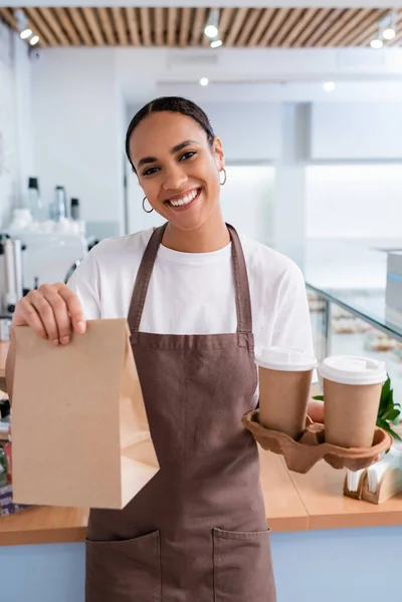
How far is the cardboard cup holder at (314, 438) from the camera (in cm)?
90.1
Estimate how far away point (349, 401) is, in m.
0.88
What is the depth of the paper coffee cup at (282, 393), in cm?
92.3
